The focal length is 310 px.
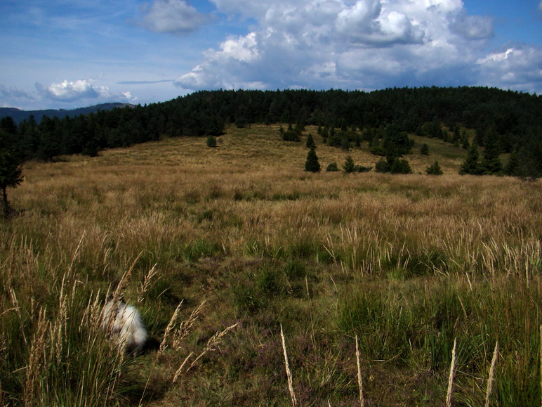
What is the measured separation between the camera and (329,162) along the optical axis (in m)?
50.6

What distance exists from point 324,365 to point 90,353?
52.7 inches

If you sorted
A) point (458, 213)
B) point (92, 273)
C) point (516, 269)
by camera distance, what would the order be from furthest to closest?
point (458, 213) → point (92, 273) → point (516, 269)

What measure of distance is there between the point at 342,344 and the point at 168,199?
7672 mm

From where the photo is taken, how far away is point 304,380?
1.87 m

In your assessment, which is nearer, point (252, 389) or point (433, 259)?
point (252, 389)

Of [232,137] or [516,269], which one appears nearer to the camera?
[516,269]

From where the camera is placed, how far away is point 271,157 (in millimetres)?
51930

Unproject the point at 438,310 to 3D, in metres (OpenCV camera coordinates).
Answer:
(1.28, 0.81, 2.38)

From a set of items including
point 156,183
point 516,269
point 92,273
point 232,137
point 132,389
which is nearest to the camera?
point 132,389

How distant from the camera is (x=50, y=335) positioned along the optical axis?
1.64 meters

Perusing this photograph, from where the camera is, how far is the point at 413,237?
4234 mm

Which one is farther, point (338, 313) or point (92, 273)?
point (92, 273)

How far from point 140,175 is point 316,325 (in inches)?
725

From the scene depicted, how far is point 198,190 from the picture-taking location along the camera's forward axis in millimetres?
10571

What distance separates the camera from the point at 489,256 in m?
3.09

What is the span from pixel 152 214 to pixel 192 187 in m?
5.58

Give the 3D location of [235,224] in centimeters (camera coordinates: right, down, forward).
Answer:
(-67, 40, 595)

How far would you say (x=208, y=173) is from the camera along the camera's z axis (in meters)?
20.9

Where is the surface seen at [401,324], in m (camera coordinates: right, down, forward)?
(0.94, 0.86, 2.23)

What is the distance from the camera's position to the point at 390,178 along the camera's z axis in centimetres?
1529

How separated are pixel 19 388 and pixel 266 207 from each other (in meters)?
5.86

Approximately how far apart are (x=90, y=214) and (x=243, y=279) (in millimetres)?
4401
